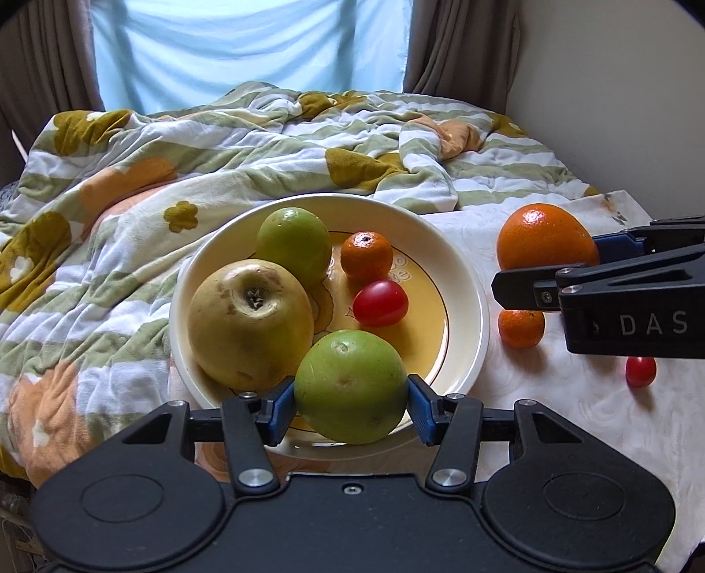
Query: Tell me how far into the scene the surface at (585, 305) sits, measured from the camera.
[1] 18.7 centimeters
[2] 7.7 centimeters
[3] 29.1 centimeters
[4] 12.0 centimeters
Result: 2
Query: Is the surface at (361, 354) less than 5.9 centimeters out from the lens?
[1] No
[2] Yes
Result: 1
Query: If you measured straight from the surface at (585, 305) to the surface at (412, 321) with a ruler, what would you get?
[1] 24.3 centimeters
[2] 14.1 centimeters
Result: 2
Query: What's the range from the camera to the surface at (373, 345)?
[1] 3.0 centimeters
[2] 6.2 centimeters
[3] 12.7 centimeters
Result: 3
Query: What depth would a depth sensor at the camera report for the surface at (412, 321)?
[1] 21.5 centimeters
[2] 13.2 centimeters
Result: 1
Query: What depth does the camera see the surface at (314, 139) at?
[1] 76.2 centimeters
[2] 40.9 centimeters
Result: 1
